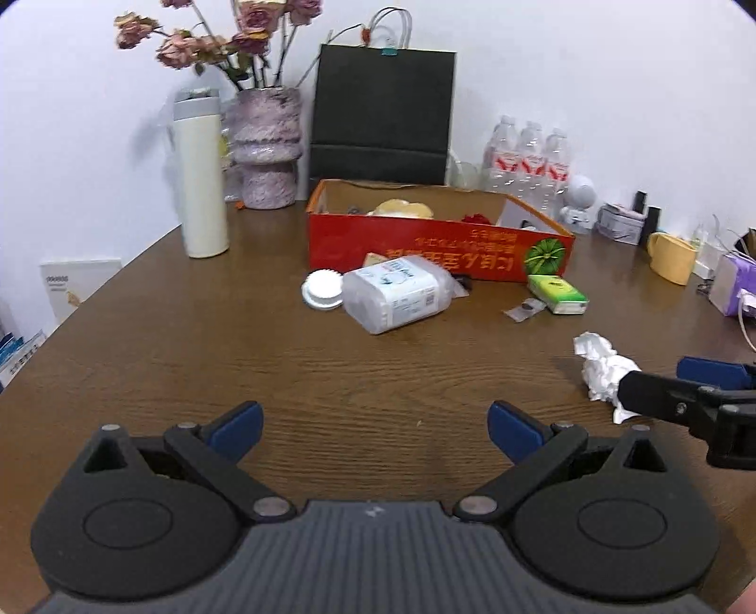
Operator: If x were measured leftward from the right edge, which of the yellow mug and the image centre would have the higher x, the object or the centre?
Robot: The centre
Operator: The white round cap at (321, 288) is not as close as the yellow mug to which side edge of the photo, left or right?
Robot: Right
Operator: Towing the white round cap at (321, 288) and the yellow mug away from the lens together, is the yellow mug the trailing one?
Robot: No
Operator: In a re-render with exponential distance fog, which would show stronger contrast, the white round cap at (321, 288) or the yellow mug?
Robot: The white round cap
